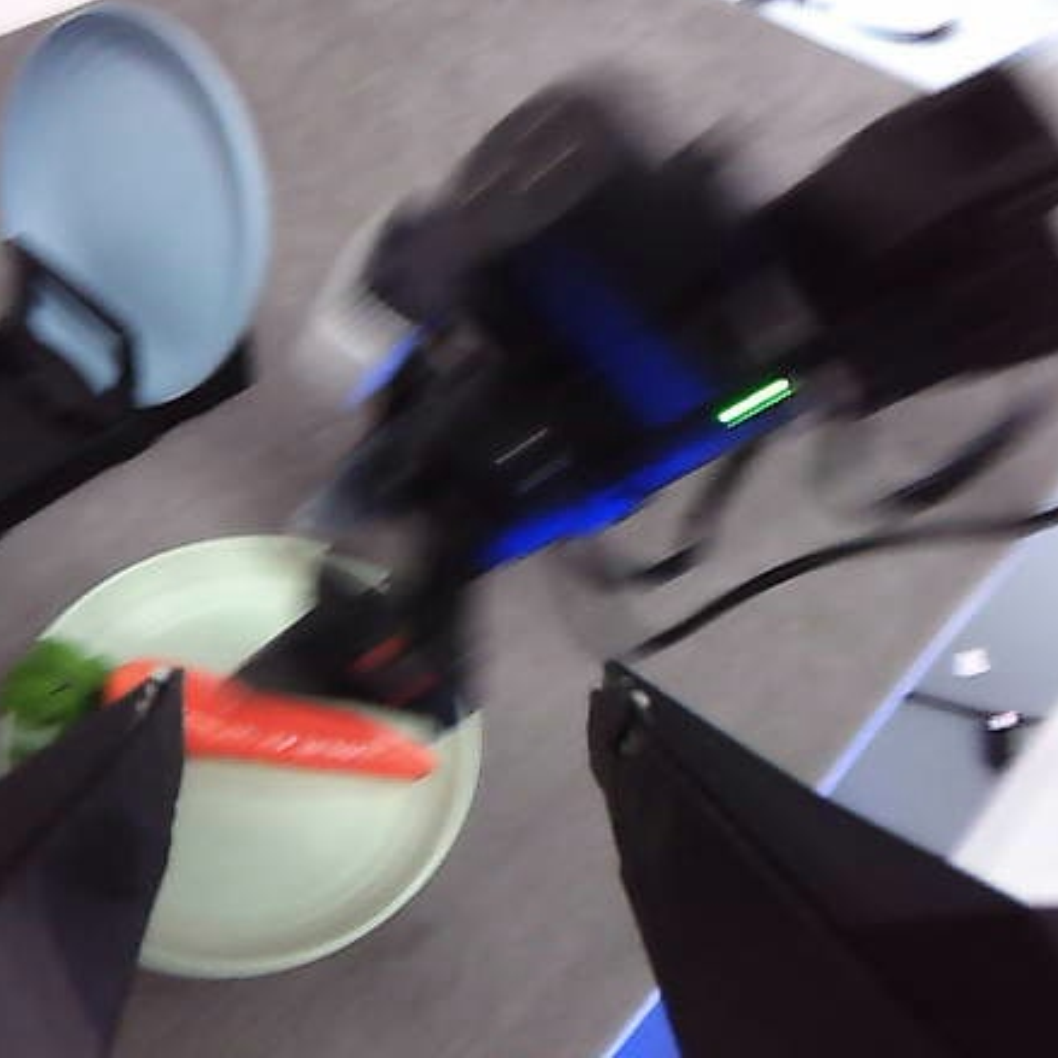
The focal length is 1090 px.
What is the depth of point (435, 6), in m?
0.94
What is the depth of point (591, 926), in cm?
44.5
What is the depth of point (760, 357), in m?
0.28
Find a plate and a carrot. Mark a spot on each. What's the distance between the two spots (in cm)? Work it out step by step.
Plate: pixel (128, 189), depth ≈ 58.5 cm
Carrot: pixel (242, 721), depth ≈ 47.2 cm
Gap in the image plane ≈ 27.1 cm
Depth gap = 58.5 - 47.2 = 11.3 cm
Straight-line distance = sqrt(gap in the image plane^2 + depth gap^2) = sqrt(27.1^2 + 11.3^2) = 29.4 cm
